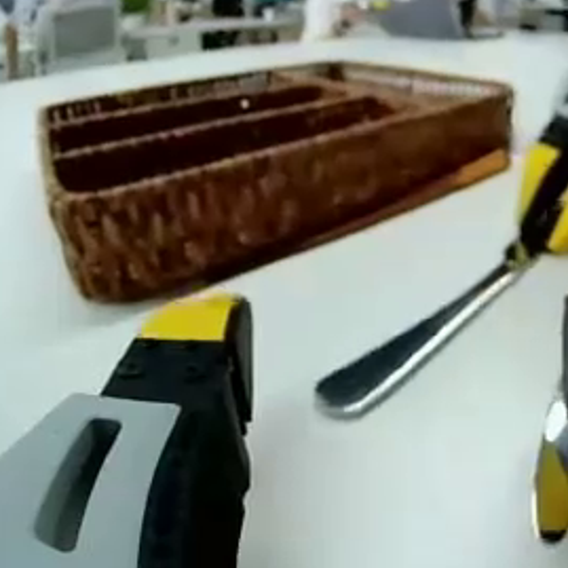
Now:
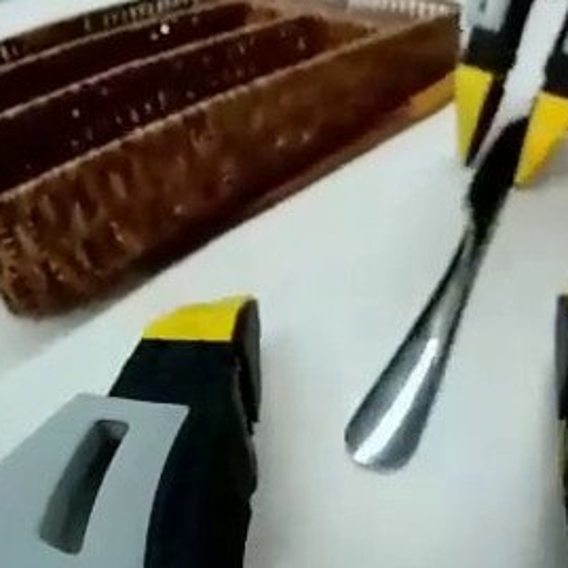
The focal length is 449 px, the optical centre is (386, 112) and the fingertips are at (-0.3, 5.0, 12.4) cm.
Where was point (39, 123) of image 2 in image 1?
[128, 157]
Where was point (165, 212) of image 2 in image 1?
[230, 237]
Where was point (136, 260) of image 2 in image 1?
[198, 272]
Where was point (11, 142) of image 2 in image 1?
[103, 166]
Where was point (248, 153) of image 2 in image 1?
[308, 200]
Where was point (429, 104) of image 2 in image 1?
[477, 174]
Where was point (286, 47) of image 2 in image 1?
[350, 120]
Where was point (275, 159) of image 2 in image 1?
[332, 210]
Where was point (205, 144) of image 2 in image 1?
[270, 185]
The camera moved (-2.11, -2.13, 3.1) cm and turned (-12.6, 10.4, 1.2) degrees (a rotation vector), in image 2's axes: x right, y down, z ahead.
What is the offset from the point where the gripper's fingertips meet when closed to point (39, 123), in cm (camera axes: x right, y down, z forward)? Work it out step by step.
In image 1: (128, 157)
Lens distortion: too large to triangulate
Estimated depth: about 17.0 cm
Right of the camera: about -17.0 cm
Down from the camera: about 0.5 cm
Offset = (right, down, depth) - fingertips = (-17.0, 0.5, 17.0) - (-0.3, 5.0, 12.4) = (-16.7, -4.5, 4.6) cm
Between the fingers? no
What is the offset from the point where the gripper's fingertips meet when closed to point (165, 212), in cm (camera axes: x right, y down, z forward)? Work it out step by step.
In image 1: (230, 237)
Lens distortion: large, but it has little effect on this depth
Without the rotation = (230, 237) rotated by (12.6, -10.4, -1.2) degrees = (141, 145)
Disparity in y = 145 - 212 = -67 px
Pixels from centre = 145 - 112 = 33 px
Depth = (focal length * move down - pixels from centre * move ahead) / disparity = (449 * (-2.13) - 33 * 3.1) / (-67) = (-956.37 - 102.3) / (-67) = -1058.67 / (-67) = 15.8 cm
Right of the camera: about -8.7 cm
Down from the camera: about 3.9 cm
Offset = (right, down, depth) - fingertips = (-8.7, 3.9, 15.8) - (-0.3, 5.0, 12.4) = (-8.4, -1.1, 3.4) cm
Between the fingers? no
